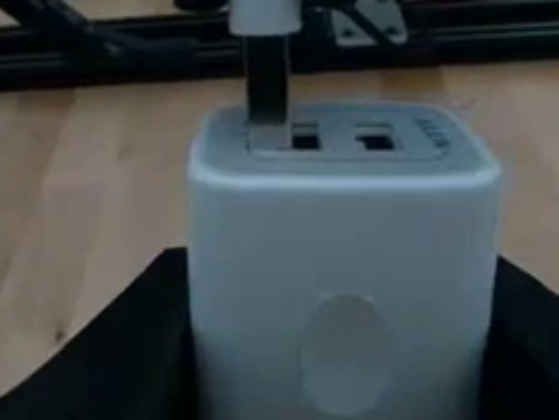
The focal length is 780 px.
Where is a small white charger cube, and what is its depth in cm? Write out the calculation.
Pixel: (344, 222)
Edges: (193, 308), (490, 308)
Apparent span = 490 − 193 = 297 px
Physical span ≈ 3.1 cm
Depth = focal length × physical span / apparent span = 780 × 3.1 / 297 = 8.1 cm
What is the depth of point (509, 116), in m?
0.498
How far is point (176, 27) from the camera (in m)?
0.599
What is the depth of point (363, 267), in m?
0.078
